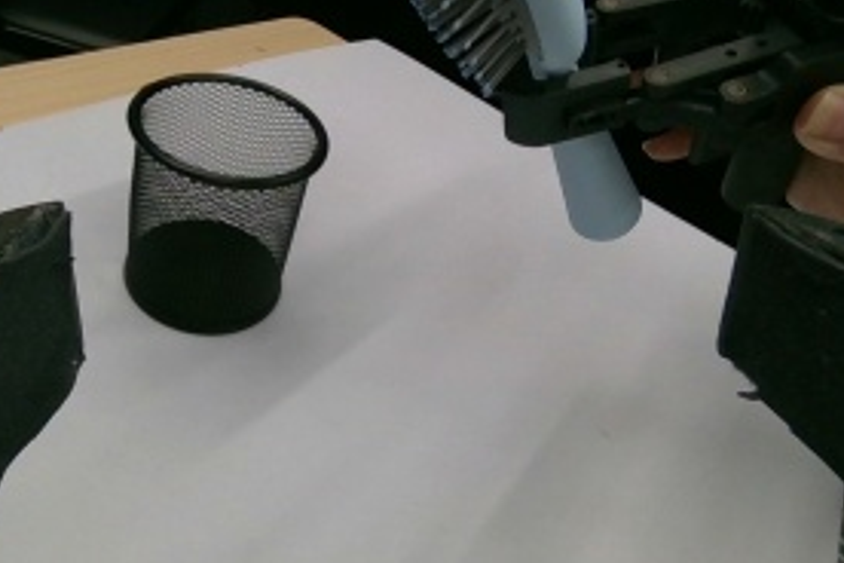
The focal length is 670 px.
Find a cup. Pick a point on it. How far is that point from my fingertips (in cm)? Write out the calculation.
Where the fingertips would meet: pixel (413, 270), depth ~ 11.4 cm
Cup: pixel (230, 136), depth ~ 34.9 cm
Forward = object depth - fingertip depth = 34.9 - 11.4 = 23.5 cm
Right of the fingertips ~ -7.6 cm
Down from the fingertips ~ -5.5 cm
Distance = sqrt(forward**2 + right**2 + down**2) = sqrt(23.5**2 + (-7.6)**2 + (-5.5)**2) = 25.3 cm
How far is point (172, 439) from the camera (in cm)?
28.2
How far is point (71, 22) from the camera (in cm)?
98.3
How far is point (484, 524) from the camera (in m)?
0.292
